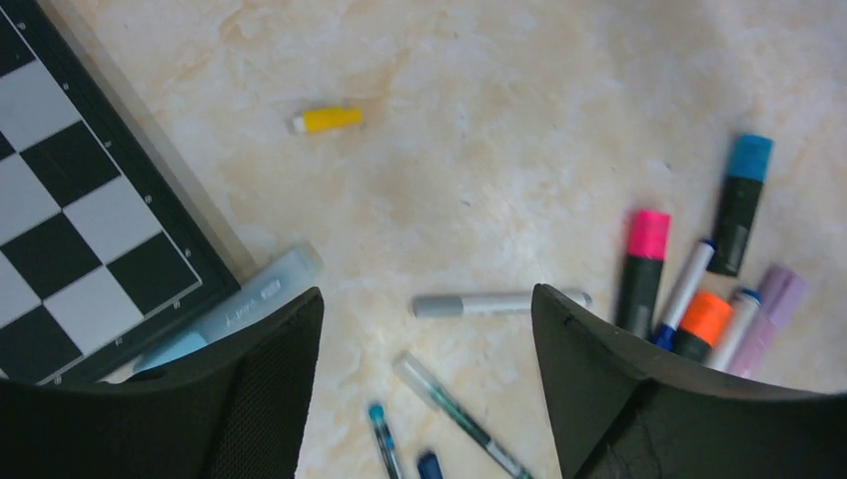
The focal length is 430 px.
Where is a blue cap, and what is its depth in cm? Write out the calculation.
Pixel: (750, 159)
Edges: (745, 178), (753, 135)
Span in pixels = sqrt((753 - 745)^2 + (178 - 135)^2) = 44 px
Real span ≈ 3.3 cm
Depth = focal length * real span / span in pixels = 430 * 3.3 / 44 = 32.2 cm
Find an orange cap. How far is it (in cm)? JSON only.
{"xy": [706, 315], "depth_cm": 30.8}
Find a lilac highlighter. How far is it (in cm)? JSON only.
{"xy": [779, 295], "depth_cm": 31.8}
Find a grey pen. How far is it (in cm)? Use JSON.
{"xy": [489, 302], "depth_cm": 28.4}
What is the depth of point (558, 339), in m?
0.119
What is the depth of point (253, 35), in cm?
26.3
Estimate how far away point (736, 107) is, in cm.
32.6
